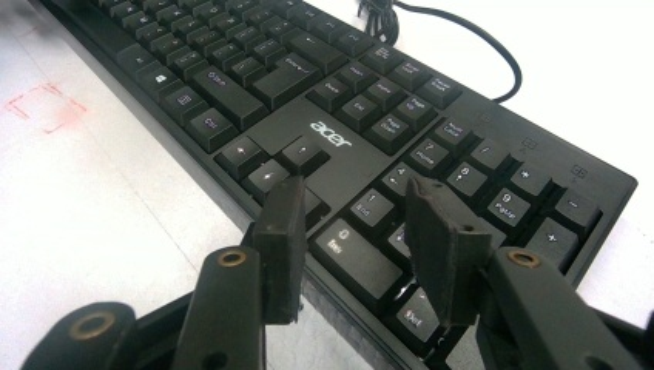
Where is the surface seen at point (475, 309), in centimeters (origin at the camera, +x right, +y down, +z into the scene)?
(3.3, 2.7, 7.4)

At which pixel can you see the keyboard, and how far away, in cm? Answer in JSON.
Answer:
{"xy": [332, 139], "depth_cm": 15.6}

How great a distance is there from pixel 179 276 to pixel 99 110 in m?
0.121

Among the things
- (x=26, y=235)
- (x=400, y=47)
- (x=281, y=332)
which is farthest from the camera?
(x=400, y=47)

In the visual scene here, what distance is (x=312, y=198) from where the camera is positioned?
0.137m

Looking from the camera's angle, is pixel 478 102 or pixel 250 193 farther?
pixel 478 102

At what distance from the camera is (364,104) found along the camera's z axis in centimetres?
16.3

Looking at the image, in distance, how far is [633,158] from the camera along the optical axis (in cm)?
17.8

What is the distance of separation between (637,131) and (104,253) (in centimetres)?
28.3

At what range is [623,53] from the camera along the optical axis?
23.4cm

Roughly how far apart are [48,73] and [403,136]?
226 millimetres

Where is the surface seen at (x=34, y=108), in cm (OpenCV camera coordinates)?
(-16.9, -4.5, 19.2)

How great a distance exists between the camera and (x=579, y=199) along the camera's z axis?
133mm

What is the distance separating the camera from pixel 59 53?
224 mm

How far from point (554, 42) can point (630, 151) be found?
0.103 m

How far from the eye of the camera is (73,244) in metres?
0.144

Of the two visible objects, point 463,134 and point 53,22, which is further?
point 53,22

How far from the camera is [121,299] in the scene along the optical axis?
131 millimetres
